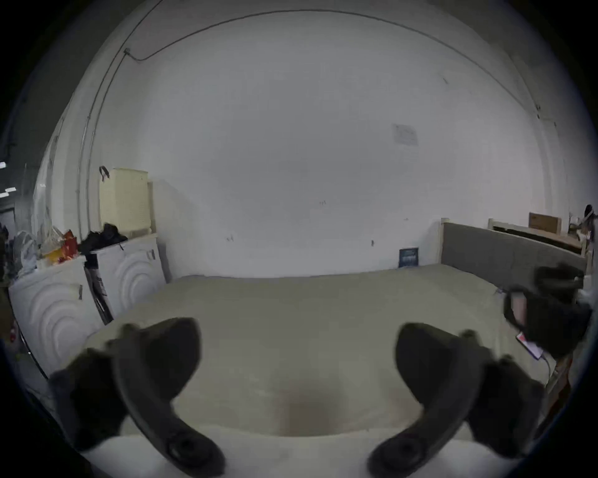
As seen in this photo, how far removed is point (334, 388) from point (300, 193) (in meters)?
1.02

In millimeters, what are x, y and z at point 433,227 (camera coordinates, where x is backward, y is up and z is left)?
(-1118, 95, -1036)

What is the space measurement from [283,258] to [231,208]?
0.49 metres

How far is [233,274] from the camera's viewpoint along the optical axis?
3.946 feet

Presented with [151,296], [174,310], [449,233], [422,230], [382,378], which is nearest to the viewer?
[382,378]

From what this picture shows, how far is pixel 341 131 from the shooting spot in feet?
3.33

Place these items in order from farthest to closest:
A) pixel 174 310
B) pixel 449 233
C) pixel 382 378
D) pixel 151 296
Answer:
pixel 449 233, pixel 151 296, pixel 174 310, pixel 382 378

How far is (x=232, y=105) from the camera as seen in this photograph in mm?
978

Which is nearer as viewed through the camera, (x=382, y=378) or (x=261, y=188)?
(x=382, y=378)

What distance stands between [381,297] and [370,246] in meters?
0.47

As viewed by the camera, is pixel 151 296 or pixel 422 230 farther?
pixel 422 230

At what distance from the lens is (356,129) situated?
1011 millimetres

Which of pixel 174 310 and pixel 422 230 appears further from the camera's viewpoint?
pixel 422 230

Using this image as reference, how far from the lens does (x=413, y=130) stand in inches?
38.96

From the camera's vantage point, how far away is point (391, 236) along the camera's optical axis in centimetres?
113.9

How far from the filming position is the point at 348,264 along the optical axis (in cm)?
117.6

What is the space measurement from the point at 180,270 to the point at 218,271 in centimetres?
37.5

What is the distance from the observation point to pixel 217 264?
119.4 cm

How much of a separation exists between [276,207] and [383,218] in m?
0.72

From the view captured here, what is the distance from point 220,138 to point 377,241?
4.316 feet

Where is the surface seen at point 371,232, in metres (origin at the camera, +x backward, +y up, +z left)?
(-1.138, 0.051, -0.488)

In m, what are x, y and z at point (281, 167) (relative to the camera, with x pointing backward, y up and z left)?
(-1.069, 0.466, 0.114)

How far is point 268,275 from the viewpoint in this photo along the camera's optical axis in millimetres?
1199
